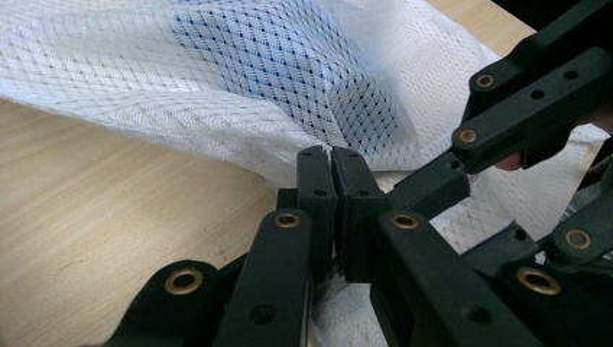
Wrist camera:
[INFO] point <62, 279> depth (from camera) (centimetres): 15.0
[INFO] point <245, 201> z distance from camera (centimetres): 18.8
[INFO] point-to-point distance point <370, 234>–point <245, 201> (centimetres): 12.0
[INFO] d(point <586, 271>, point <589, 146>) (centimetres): 25.5
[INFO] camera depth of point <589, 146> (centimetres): 27.2
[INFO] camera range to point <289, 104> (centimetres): 16.4
